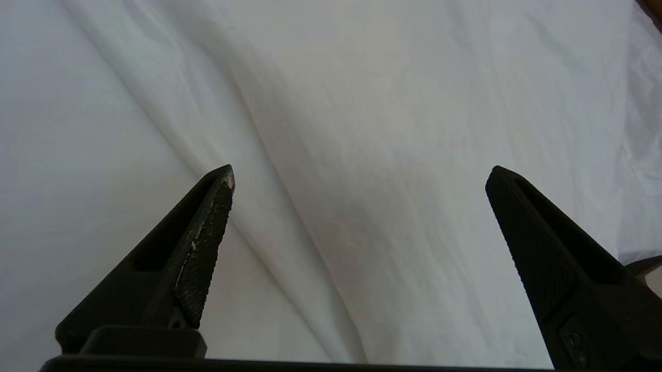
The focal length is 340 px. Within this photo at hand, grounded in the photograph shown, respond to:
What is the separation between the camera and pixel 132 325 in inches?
2.81

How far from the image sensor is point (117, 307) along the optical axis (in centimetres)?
7.5

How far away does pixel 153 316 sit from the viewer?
7.4 centimetres
